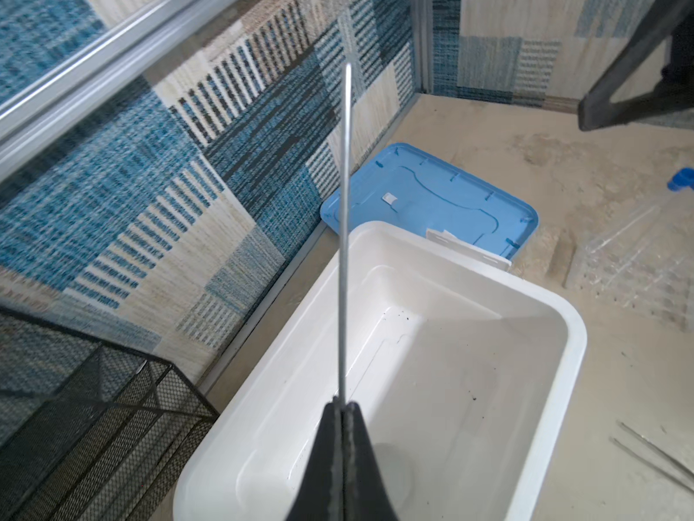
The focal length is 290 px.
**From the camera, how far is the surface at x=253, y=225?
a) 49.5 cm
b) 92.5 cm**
a

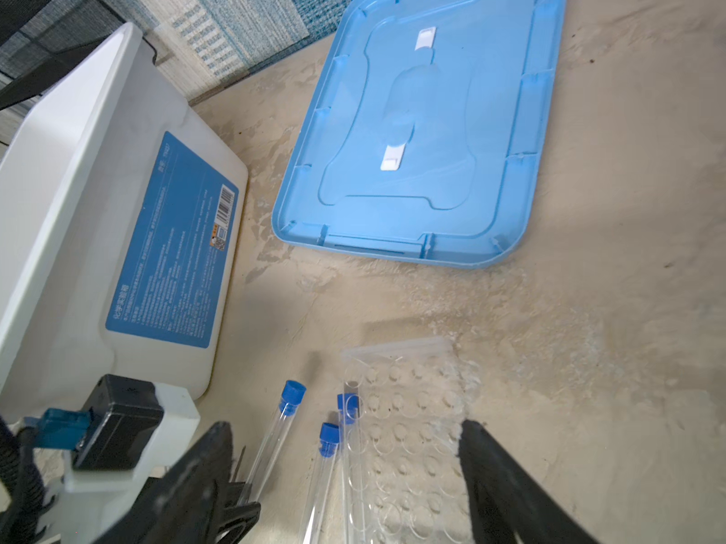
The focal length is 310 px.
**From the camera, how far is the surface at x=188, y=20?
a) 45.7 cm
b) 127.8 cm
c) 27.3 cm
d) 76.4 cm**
a

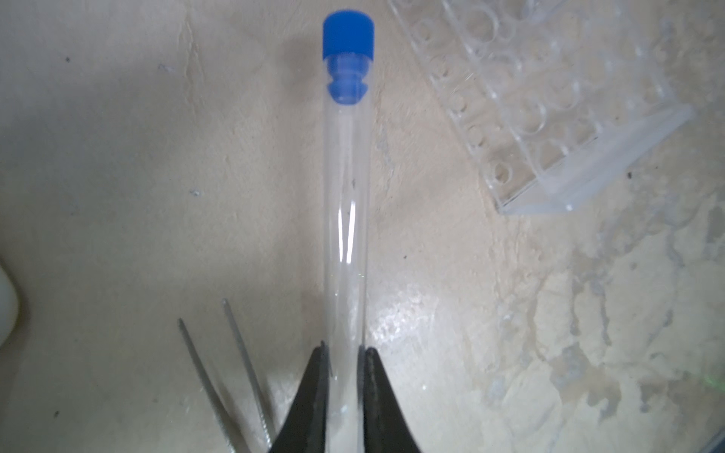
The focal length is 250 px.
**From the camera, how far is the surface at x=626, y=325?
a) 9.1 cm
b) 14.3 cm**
b

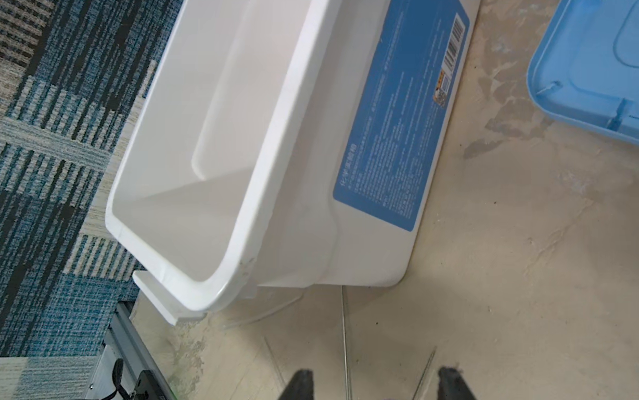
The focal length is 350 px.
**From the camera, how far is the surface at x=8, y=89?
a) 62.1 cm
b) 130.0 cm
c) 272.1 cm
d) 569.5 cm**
a

